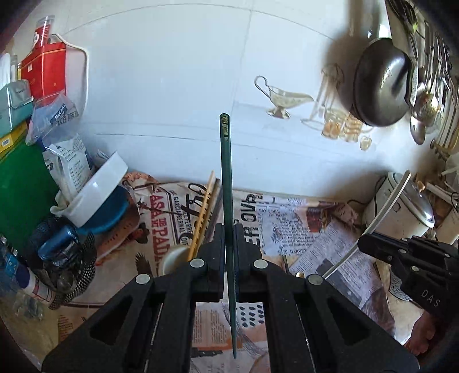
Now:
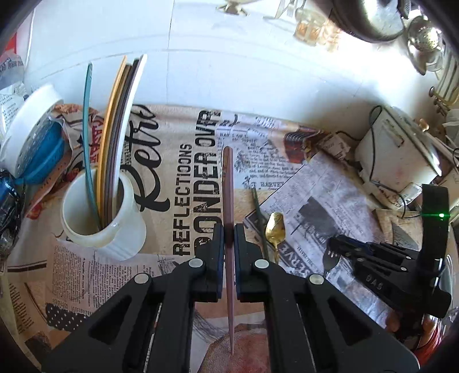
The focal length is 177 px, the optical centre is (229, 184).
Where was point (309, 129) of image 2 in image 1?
[327, 203]
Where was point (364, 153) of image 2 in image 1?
[368, 217]
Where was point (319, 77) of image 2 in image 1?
[337, 163]
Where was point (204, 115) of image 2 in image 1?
[250, 198]
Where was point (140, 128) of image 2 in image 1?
[195, 200]
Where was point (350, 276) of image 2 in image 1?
hidden
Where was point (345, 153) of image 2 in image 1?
[353, 220]
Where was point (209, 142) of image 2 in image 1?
[252, 217]
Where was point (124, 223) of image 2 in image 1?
hidden
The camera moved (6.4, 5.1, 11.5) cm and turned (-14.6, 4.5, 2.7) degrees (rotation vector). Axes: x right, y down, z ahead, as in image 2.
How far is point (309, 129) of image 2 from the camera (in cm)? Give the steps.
Same point in image 1: (327, 203)
Lens distortion: too large to triangulate
Estimated depth ≈ 37.1 cm
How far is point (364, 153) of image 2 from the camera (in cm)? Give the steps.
Same point in image 1: (368, 217)
Lens distortion: too large to triangulate
Estimated depth ≈ 36.5 cm
